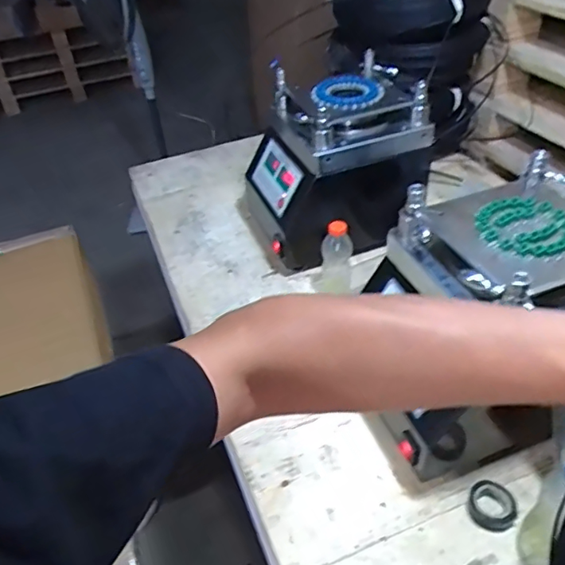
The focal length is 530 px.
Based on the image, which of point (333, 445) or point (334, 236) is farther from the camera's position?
point (334, 236)

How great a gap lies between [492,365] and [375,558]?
0.406 metres

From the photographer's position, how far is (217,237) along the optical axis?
1.102 metres

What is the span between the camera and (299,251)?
0.968 m

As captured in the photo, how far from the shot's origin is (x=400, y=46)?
3.571 ft

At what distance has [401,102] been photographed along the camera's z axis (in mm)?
866

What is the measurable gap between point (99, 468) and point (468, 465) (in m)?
0.557

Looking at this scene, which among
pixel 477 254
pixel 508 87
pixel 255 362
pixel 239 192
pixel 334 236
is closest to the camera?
pixel 255 362

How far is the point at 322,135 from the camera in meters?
0.814

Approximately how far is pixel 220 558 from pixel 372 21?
1.347m

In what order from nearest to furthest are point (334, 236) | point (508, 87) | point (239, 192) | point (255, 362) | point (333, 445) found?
point (255, 362), point (333, 445), point (334, 236), point (239, 192), point (508, 87)

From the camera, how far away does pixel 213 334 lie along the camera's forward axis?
0.320 m

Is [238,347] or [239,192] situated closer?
[238,347]

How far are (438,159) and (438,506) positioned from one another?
85.9 centimetres

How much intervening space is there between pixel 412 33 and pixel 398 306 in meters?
0.958

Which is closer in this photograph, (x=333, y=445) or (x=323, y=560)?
(x=323, y=560)

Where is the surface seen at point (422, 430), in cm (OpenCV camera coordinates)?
(15.6, 16.5, 58.6)

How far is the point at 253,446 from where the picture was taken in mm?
712

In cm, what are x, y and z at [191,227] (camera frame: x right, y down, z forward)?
(-19.6, -11.7, 113.4)

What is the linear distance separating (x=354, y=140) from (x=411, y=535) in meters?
0.584

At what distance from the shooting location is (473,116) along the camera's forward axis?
1256 millimetres

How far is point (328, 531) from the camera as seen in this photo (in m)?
0.619

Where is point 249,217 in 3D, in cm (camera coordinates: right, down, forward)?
(-6.8, -13.4, 108.4)
